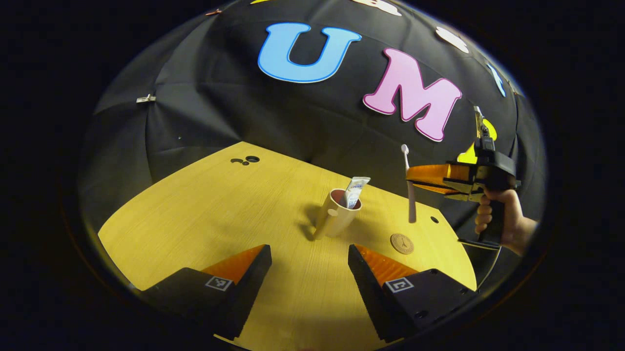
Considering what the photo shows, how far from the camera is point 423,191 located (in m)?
0.606

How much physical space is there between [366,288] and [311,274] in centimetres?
18.7

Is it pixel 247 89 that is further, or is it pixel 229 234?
pixel 247 89

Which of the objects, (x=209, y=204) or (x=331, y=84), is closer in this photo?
(x=209, y=204)

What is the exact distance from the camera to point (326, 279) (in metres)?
0.226

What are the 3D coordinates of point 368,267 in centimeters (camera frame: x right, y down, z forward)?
(4.4, 7.9, 9.8)

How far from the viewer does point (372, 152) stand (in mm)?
553

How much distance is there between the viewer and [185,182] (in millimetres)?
322

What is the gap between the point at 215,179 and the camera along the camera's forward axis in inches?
15.14

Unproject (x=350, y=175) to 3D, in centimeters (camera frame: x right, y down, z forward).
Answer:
(16.0, -1.5, 63.5)

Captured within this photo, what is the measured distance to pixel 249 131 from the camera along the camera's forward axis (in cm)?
59.5

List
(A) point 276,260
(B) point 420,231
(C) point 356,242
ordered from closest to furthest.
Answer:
(A) point 276,260
(C) point 356,242
(B) point 420,231

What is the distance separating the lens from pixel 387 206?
533 millimetres

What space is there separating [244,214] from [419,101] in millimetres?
661

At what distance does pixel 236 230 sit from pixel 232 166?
0.922 ft

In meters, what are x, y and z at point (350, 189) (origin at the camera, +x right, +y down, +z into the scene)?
(0.071, 0.024, 0.283)

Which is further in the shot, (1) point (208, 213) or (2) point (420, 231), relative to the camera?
(2) point (420, 231)

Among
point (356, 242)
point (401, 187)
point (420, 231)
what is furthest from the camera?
point (401, 187)

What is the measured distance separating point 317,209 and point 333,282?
228 millimetres

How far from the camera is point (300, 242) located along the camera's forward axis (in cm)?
29.8

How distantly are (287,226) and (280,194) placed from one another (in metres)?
0.124

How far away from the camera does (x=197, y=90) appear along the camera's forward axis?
1.525 ft

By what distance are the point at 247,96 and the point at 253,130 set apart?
0.551ft
